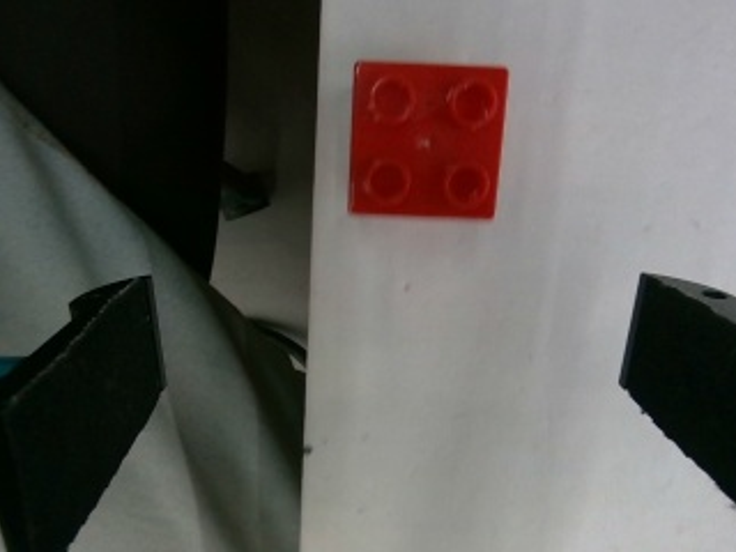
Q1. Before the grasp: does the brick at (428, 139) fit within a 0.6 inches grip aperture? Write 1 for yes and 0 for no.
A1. 0

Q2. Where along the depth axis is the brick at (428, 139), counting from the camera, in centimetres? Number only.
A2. 10.1

